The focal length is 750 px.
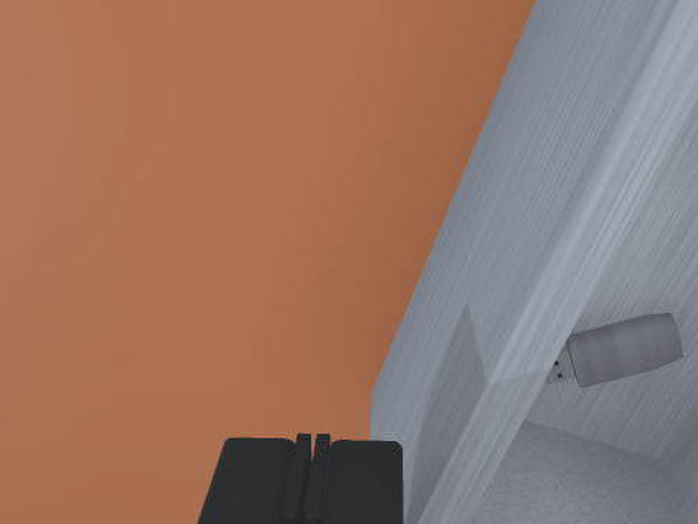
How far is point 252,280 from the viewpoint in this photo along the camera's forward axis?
17.9 cm

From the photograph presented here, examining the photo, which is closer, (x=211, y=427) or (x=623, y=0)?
(x=623, y=0)

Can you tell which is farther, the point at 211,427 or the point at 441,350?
the point at 211,427

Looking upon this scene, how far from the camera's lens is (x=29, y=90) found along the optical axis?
0.162 m

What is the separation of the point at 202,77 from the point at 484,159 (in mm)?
61

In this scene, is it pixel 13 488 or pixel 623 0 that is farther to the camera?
pixel 13 488

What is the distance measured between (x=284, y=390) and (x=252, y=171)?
0.196 feet

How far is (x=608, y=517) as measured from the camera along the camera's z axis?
0.545 ft

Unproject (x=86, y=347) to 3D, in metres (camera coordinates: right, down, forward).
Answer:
(-0.066, 0.021, 0.191)

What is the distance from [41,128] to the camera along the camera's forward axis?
16.5 cm

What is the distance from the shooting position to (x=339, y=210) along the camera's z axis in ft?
0.557

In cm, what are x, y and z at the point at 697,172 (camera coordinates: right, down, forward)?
(7.5, -1.9, 15.7)

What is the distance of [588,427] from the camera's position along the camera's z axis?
18.9cm

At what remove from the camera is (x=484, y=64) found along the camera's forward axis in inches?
6.03

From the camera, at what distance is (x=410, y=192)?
167mm

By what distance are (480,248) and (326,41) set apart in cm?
5.6

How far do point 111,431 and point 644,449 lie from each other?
0.141 meters
